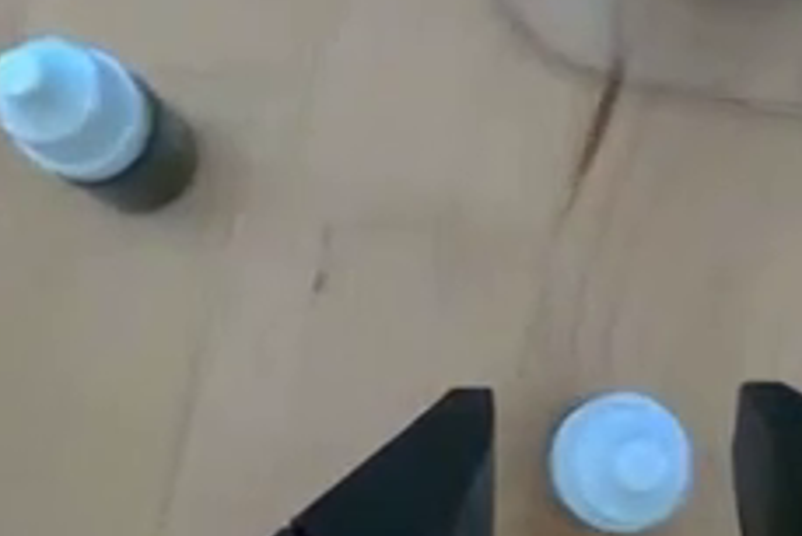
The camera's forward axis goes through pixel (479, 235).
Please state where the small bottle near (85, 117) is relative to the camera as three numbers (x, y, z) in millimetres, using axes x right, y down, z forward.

(-52, -16, 149)

